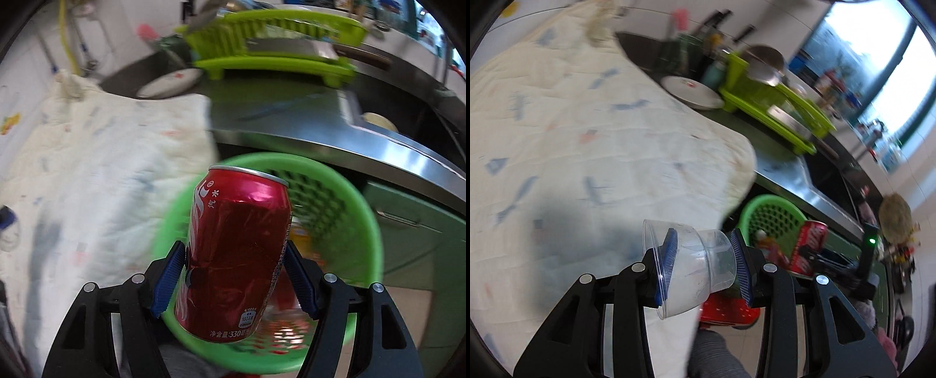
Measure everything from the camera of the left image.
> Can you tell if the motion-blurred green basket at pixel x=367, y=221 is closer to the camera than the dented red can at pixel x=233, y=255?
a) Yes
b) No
b)
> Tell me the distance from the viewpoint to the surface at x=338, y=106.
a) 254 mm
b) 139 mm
a)
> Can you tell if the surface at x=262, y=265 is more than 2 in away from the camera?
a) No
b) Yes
b)
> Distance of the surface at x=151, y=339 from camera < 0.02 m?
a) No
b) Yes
a)
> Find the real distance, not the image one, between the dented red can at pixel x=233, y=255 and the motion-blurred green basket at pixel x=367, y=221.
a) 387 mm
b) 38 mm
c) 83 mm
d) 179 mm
d)
